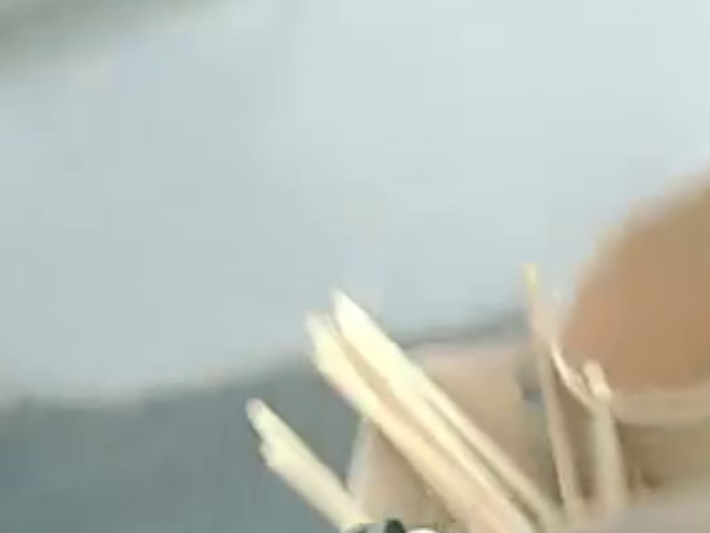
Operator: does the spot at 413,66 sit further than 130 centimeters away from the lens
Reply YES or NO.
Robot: NO.
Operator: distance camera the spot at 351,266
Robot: Around 60.7 centimeters.
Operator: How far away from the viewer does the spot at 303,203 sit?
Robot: Around 58.9 centimeters.
